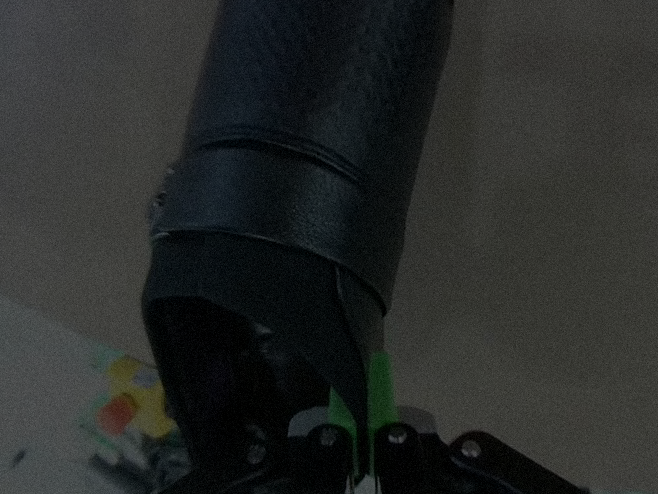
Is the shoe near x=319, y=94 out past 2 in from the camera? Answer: Yes
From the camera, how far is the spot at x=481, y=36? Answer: Around 7.6 in.
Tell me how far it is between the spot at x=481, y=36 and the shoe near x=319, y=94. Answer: Estimated: 4.7 in.
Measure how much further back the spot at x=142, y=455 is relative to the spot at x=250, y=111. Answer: About 18.3 in further away.
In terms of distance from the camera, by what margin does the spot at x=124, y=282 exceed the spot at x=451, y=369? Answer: The spot at x=124, y=282 is 2.8 in farther back.
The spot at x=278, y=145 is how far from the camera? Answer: 4.4 in from the camera.
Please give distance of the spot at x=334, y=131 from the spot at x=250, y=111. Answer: Straight line: 0.8 in.
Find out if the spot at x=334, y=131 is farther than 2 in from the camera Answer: Yes
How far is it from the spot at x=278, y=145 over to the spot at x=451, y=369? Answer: It's about 7.4 in.
